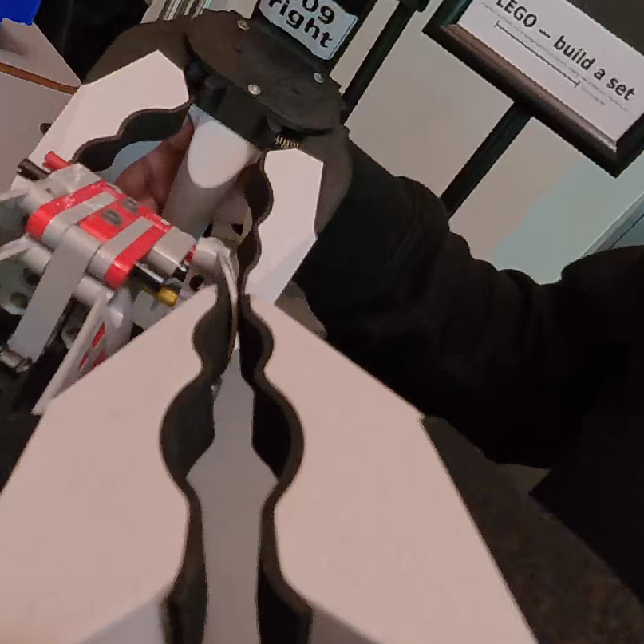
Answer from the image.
[request] Pixel column 120, row 42 — depth?
[reply] 24.8 cm
[request] Find the distance between pixel column 621, row 209 and the camera.
[reply] 300.2 cm
[request] Tell which is farther away: pixel column 460, row 559 or pixel column 385, row 135.
[reply] pixel column 385, row 135
[request] Checking: how far is pixel column 372, row 566 from my camera right now?
[reply] 7.4 cm
[request] which is nearer, pixel column 441, row 428 or pixel column 490, row 373
[reply] pixel column 441, row 428
